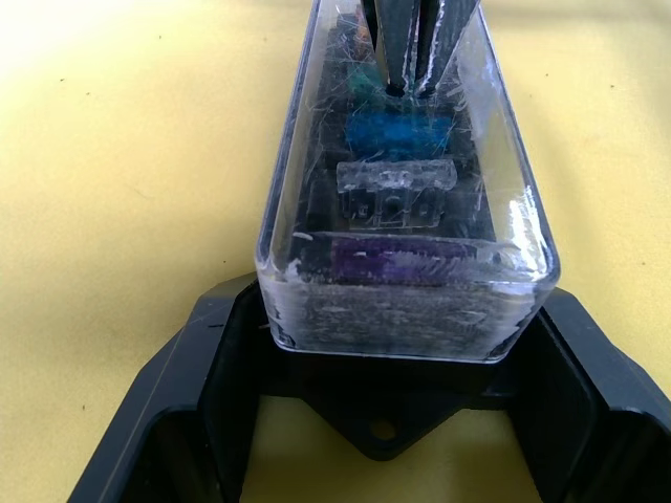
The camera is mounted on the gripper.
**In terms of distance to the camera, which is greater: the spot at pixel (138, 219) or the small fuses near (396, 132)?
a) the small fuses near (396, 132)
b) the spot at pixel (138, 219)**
b)

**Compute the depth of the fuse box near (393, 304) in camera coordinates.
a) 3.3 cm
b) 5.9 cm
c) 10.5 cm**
b)

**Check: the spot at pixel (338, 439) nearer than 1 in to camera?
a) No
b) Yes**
a)

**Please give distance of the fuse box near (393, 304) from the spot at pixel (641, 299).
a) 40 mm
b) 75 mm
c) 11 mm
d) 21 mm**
b)

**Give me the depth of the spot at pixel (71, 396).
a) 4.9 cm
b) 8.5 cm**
b)

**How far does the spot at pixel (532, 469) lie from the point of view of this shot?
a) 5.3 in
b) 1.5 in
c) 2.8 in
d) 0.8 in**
c)

